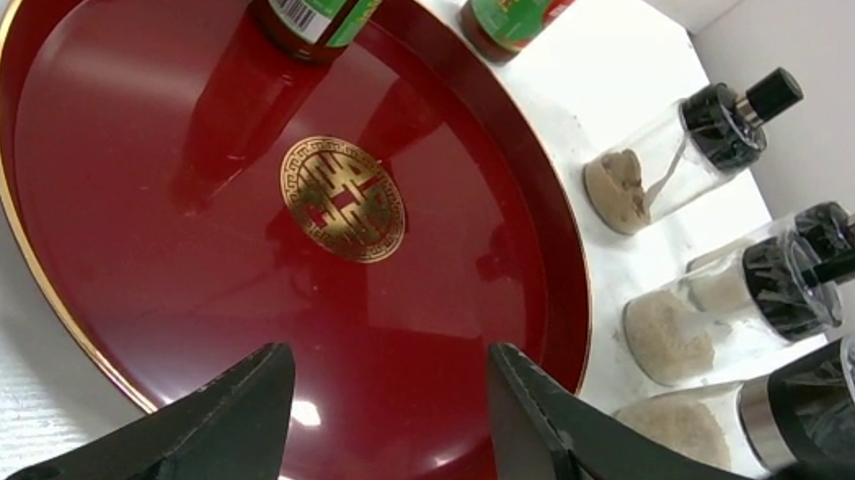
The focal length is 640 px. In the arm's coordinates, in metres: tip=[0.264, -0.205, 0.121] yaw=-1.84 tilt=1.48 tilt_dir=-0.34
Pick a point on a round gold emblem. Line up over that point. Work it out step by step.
Round gold emblem: pixel (341, 198)
Where the gripper would land: (209, 468)
Gap right in the image ≈ 0.041 m
Gap up in the image ≈ 0.138 m
Image right, in the arm's axes = (cos(yaw), sin(yaw)) = (cos(-1.84), sin(-1.84)) = (-0.266, -0.964)
Image up, in the arm's axes = (-sin(yaw), cos(yaw)) = (0.964, -0.266)
Move = gap right * image right + gap up * image up = 0.041 * (-0.266, -0.964) + 0.138 * (0.964, -0.266) = (0.122, -0.076) m
New position = tip + move = (0.264, -0.205) + (0.122, -0.076) = (0.386, -0.281) m
Length of the move = sqrt(0.122^2 + (-0.076)^2) = 0.144 m
Lined up to begin with (within 0.02 m)? 0.144 >= 0.02, so no
